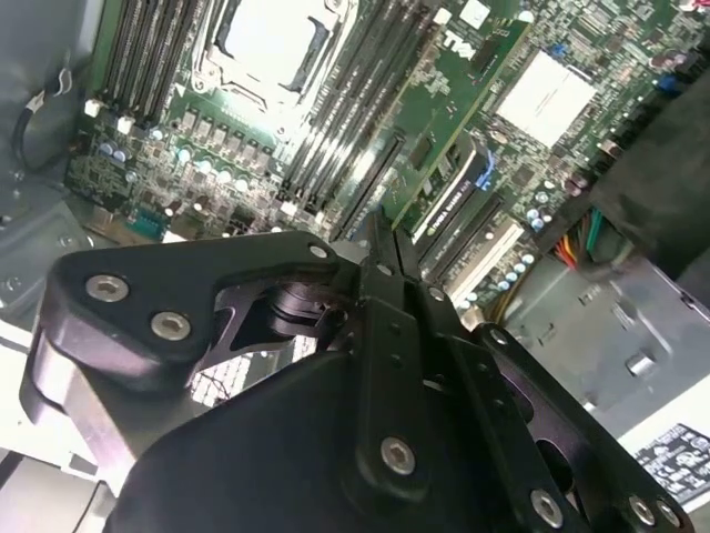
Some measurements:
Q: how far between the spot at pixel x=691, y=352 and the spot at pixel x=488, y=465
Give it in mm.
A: Around 185 mm, point to point.
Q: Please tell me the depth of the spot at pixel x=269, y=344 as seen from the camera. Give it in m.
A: I'd say 0.110 m.
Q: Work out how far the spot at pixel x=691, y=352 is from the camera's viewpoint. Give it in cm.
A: About 20.1 cm from the camera.
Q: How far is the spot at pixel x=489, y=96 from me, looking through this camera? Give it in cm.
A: Its depth is about 26.8 cm.
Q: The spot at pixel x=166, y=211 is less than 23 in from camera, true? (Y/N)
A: Y
